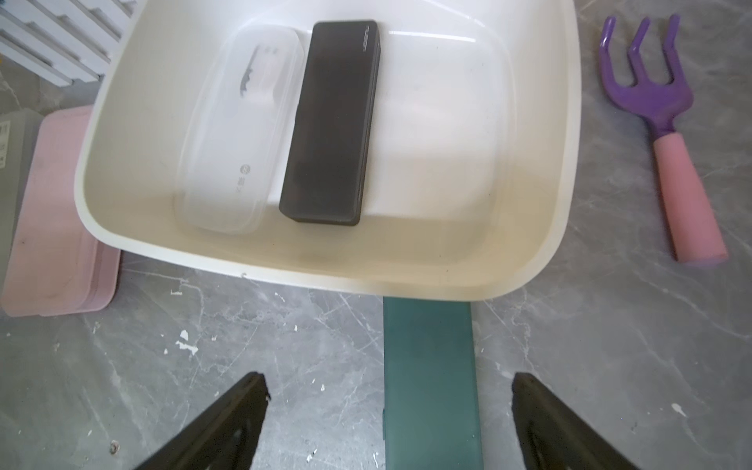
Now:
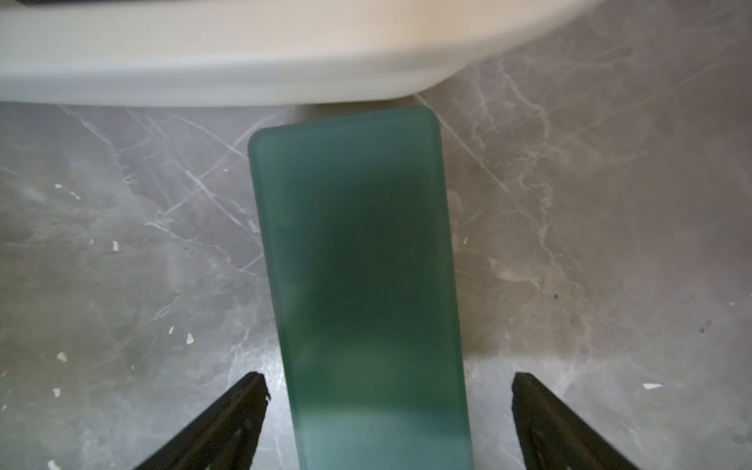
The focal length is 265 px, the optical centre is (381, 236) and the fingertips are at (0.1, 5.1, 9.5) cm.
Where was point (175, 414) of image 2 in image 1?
[304, 437]
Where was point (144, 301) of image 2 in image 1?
[303, 361]
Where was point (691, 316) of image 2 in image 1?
[623, 417]
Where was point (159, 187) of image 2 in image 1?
[324, 300]
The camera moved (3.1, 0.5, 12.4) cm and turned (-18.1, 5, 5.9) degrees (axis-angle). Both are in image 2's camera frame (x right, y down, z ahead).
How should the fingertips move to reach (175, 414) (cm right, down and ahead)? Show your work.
In image 1: (304, 437)
Lens distortion: small
Corrected for the turn = (304, 437) rotated by (18.1, -5, -5.9) degrees = (307, 337)
Shift in x = 307 − 175 = 132 px
Pixels from centre = 307 − 381 = -74 px
Depth = (focal length × move right − pixels from centre × move ahead) / shift = (265 × 3.1 − (-74) × 12.4) / 132 = (821.5 − (-917.6)) / 132 = 1739.1 / 132 = 13.2 cm
Right of the camera ≈ -10.3 cm
Down from the camera ≈ 8.3 cm
From the fingertips = (right, down, depth) − fingertips = (-10.3, 8.3, 13.2) − (0.1, 5.1, 9.5) = (-10.4, 3.2, 3.7) cm
Would closing now pinch that exact spot? no
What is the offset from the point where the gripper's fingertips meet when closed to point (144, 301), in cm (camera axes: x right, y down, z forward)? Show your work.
In image 1: (303, 361)
Lens distortion: small
Corrected for the turn = (303, 361) rotated by (18.1, -5, -5.9) degrees = (294, 279)
Shift in x = 294 − 144 = 150 px
Pixels from centre = 294 − 381 = -87 px
Depth = (focal length × move right − pixels from centre × move ahead) / shift = (265 × 3.1 − (-87) × 12.4) / 150 = (821.5 − (-1078.8)) / 150 = 1900.3 / 150 = 12.7 cm
Right of the camera ≈ -11.4 cm
Down from the camera ≈ 2.9 cm
From the fingertips = (right, down, depth) − fingertips = (-11.4, 2.9, 12.7) − (0.1, 5.1, 9.5) = (-11.5, -2.2, 3.2) cm
Would closing now pinch that exact spot? no
